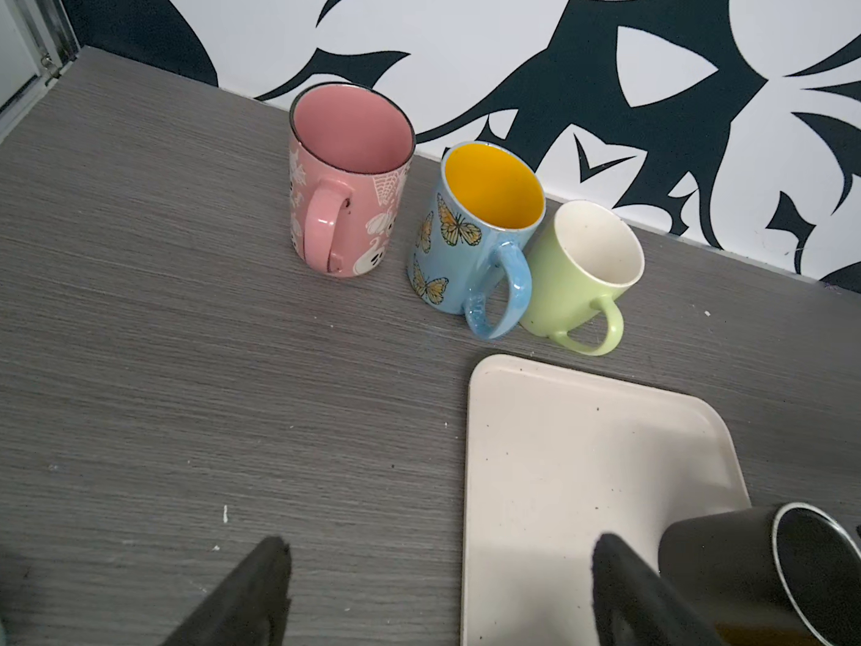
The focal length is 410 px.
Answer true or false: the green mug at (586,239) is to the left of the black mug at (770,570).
true

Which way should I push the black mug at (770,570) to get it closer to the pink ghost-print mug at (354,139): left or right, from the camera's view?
left

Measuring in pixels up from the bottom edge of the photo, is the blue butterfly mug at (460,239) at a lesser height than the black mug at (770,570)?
no

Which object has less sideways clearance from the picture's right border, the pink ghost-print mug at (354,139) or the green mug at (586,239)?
the green mug

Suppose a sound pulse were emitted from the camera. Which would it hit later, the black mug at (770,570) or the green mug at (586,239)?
the green mug

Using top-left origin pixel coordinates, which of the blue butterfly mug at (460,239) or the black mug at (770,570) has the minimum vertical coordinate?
the blue butterfly mug

